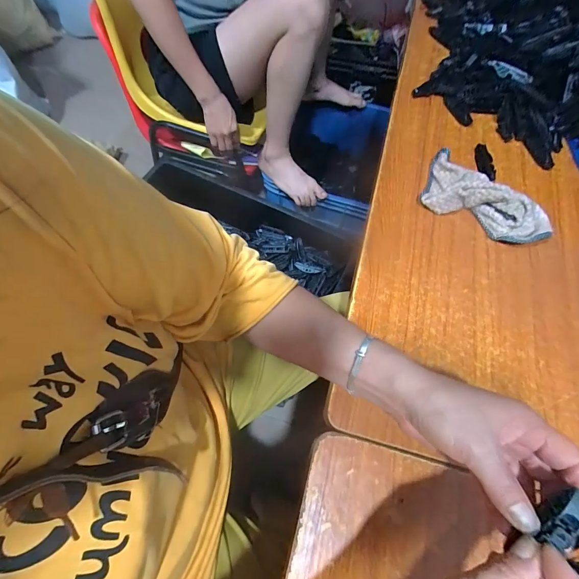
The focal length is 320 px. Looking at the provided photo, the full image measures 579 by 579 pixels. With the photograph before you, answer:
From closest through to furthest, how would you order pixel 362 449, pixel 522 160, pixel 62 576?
pixel 62 576 → pixel 362 449 → pixel 522 160

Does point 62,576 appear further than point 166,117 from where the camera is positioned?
No

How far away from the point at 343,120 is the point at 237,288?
973 mm

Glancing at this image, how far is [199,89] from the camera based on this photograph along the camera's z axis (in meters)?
0.662

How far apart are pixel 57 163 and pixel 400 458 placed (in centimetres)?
37.3

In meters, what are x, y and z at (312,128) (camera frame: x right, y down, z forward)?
(0.081, -0.563, 1.125)

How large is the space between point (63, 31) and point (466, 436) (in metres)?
2.555

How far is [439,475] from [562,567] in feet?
0.456

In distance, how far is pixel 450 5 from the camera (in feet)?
2.294

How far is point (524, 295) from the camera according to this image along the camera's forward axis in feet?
1.400

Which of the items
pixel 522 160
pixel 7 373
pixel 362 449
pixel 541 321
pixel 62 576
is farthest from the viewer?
pixel 522 160

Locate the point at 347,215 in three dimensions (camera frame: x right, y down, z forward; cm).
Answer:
(16.3, -21.0, 90.4)

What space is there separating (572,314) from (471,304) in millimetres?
132

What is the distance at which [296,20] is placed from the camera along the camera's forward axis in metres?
0.577

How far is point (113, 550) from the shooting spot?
8.30 inches

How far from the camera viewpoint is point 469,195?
1.511 ft

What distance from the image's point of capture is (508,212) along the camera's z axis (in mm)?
450

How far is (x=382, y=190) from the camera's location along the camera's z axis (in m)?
0.484

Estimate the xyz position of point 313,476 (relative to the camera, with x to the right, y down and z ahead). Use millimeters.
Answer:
(24, 187, 320)

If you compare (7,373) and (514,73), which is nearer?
(7,373)

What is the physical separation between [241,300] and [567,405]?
38.8 cm

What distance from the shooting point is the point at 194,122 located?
800mm

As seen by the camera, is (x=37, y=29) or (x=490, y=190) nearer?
(x=490, y=190)
